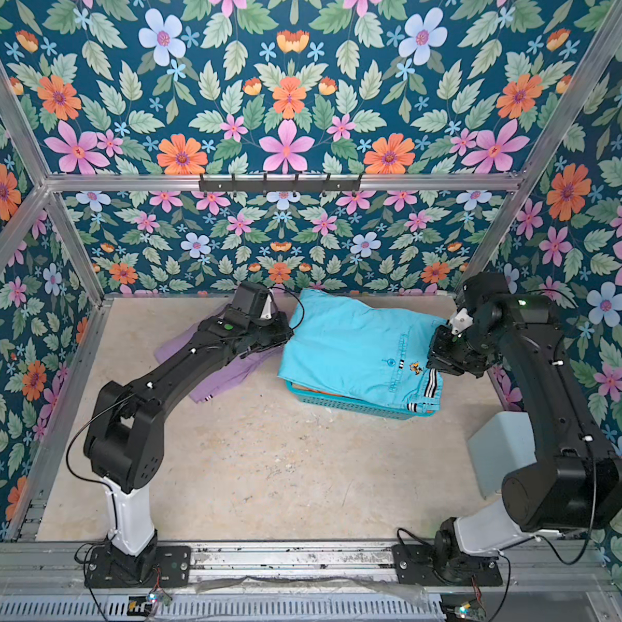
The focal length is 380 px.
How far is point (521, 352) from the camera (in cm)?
51.2
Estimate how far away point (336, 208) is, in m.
1.037
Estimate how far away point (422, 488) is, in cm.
85.4
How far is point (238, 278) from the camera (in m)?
1.223
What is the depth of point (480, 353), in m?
0.634
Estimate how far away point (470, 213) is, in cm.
104.3
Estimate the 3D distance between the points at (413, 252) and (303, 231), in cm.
34.8
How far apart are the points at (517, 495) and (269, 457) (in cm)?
52.7
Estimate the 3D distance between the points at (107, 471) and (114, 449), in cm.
3.5
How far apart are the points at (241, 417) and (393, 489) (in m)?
0.391
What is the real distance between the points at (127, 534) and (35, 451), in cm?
49.6
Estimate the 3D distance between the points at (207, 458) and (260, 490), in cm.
14.6
